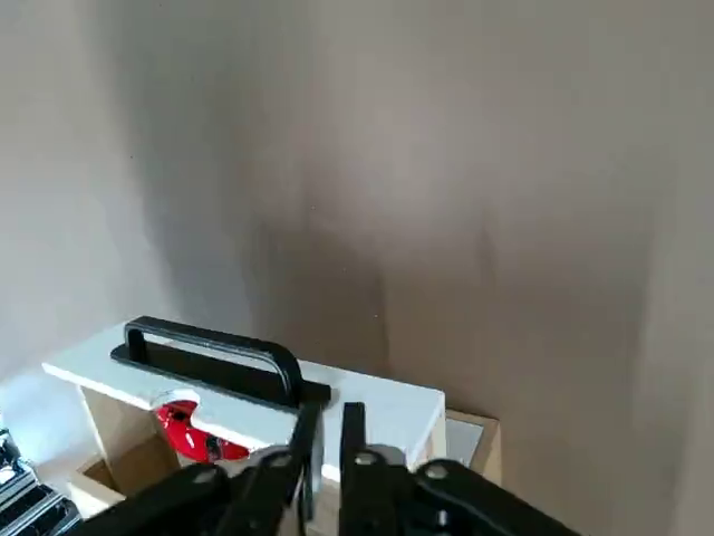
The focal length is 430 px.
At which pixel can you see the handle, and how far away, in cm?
(212, 346), 29.6 cm

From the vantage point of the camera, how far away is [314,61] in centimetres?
34.6

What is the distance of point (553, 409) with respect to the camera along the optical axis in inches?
14.19

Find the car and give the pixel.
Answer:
[189,433]

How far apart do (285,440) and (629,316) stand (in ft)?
0.819

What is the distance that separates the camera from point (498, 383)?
0.377 meters

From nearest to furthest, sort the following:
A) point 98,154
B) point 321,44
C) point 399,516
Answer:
1. point 399,516
2. point 321,44
3. point 98,154

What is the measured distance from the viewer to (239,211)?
1.472 ft

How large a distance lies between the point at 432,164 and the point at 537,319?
0.479ft

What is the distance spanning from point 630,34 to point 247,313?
0.429 m

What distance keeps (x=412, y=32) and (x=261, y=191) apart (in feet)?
0.662

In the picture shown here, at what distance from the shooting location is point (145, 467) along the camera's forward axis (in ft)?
1.436

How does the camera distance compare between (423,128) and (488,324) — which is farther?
(488,324)

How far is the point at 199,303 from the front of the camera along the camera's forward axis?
1.782 feet

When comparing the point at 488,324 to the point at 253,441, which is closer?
the point at 253,441

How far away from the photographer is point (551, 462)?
0.381m

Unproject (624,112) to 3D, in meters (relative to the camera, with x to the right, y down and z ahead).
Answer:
(0.162, -0.096, 0.261)

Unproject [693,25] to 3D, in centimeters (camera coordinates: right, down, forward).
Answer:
(18.1, -13.2, 23.3)

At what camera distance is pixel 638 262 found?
0.288 metres
